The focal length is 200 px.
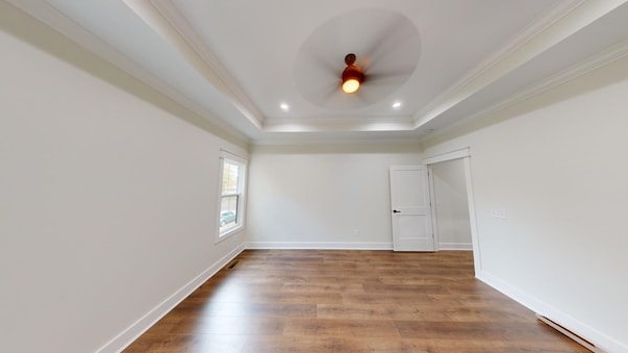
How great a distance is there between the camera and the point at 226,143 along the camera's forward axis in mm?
3633

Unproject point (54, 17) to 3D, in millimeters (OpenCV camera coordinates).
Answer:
(-1690, -1043, 1312)

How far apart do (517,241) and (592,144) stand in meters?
1.30

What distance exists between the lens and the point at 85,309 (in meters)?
1.50

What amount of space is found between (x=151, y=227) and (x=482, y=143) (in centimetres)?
439

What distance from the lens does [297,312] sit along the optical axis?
2239 mm

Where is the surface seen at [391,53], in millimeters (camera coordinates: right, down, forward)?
(777, -1232, 1943)

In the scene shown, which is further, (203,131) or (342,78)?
(203,131)

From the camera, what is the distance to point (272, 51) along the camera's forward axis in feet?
6.78

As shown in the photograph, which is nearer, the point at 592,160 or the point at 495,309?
the point at 592,160

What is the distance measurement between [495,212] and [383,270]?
1834 mm

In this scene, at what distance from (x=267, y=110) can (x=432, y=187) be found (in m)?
3.92

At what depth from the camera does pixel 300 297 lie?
255 centimetres

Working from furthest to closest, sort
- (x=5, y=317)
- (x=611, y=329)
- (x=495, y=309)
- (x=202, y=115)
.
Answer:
(x=202, y=115) > (x=495, y=309) > (x=611, y=329) > (x=5, y=317)

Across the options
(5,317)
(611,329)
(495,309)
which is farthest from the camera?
(495,309)

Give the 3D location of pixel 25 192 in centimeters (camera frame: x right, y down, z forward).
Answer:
(-171, 9, 122)

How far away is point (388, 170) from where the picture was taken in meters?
4.54

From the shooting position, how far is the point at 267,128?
3954 millimetres

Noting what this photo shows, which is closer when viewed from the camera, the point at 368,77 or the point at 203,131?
the point at 368,77

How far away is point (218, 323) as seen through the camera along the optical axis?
208 cm

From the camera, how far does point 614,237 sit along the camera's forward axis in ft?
5.29

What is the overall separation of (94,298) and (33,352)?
34 cm

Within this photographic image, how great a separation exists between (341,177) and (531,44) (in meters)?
3.40
